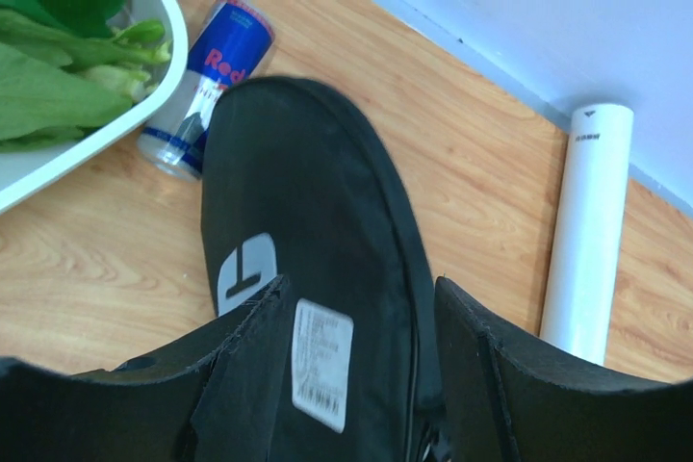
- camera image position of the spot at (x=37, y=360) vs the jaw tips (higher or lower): lower
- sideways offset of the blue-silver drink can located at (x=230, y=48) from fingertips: 9.9 cm left
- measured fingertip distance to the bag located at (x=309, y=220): 6.0 cm
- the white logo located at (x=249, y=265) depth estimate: 22.8 cm
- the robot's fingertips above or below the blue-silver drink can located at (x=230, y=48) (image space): below
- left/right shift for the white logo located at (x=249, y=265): 6.3 cm left
